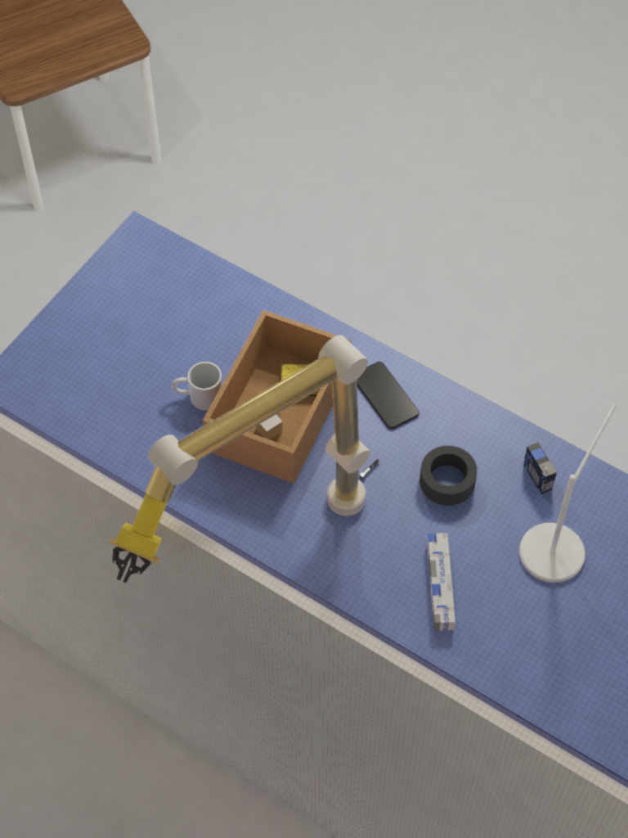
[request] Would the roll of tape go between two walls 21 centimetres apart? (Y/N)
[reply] Y.
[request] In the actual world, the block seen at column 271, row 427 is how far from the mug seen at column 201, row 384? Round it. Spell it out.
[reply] Twenty-one centimetres.
